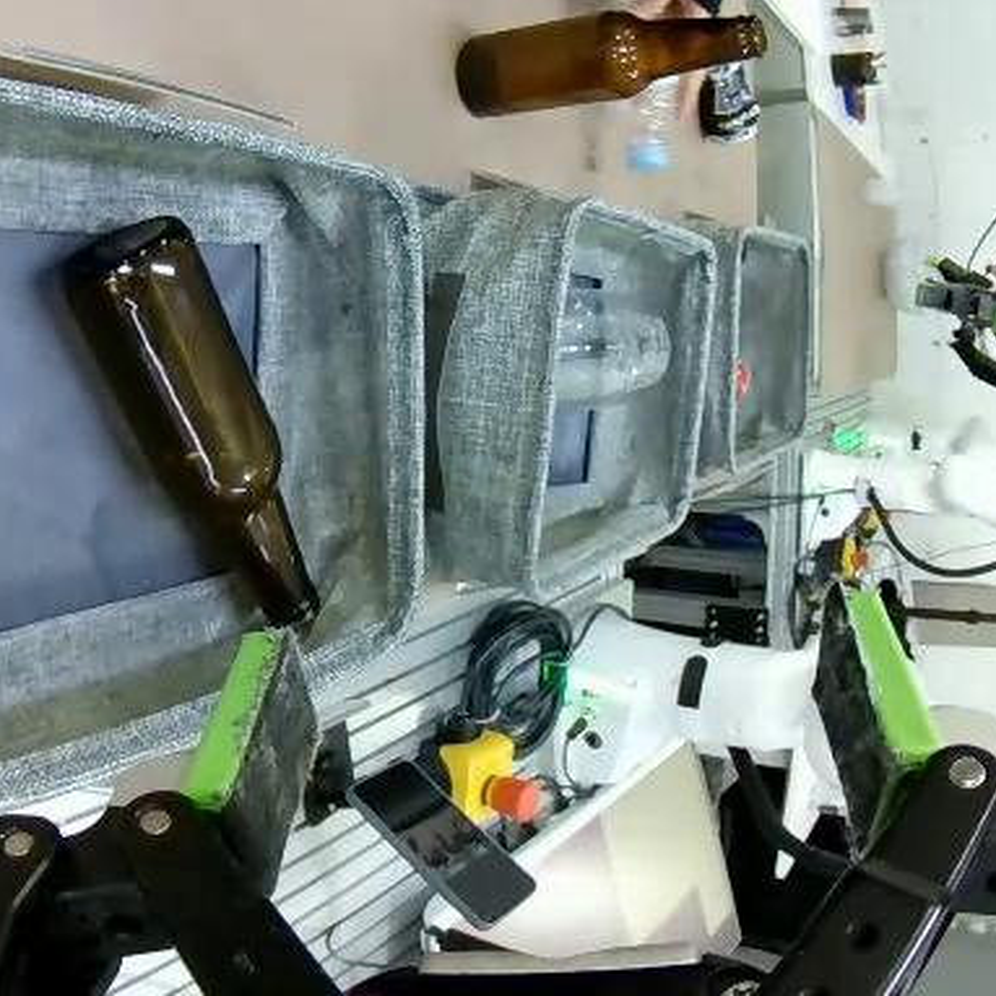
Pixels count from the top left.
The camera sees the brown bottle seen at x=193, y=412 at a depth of 14.7 inches.
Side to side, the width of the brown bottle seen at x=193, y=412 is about 2.2 inches.
